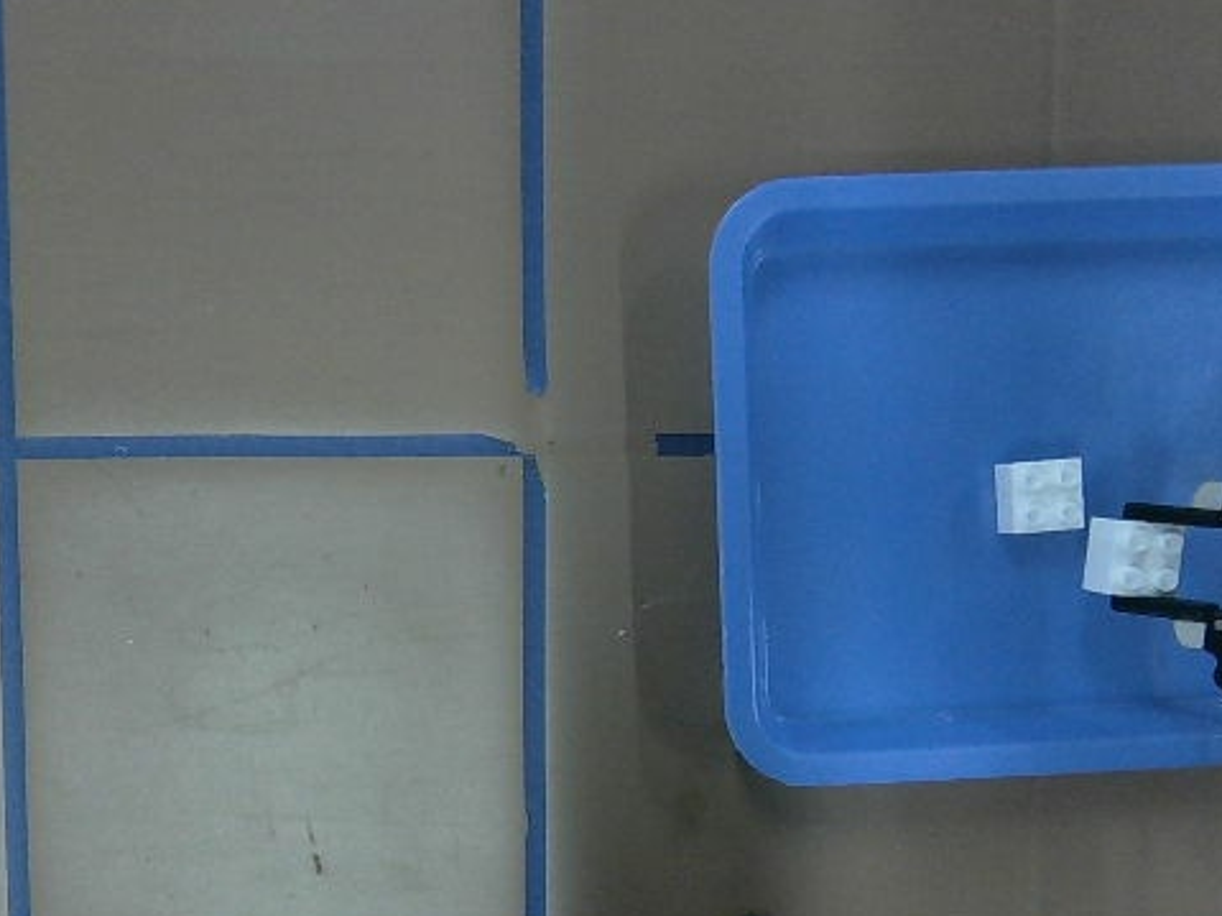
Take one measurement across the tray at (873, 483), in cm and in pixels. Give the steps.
Actual size ≈ 26.2 cm
Edges: (1031, 172), (1052, 772)
Size in the image = sqrt((1052 - 1031)^2 + (772 - 172)^2) = 600 px
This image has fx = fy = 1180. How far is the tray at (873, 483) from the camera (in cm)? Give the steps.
Distance from the camera = focal length * actual size / size in the image = 1180 * 26.2 / 600 = 51.5 cm
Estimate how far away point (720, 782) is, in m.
0.555
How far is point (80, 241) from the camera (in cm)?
53.2
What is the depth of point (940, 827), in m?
0.559
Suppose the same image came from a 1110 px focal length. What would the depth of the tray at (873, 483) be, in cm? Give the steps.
Distance from the camera = focal length * actual size / size in the image = 1110 * 26.2 / 600 = 48.5 cm
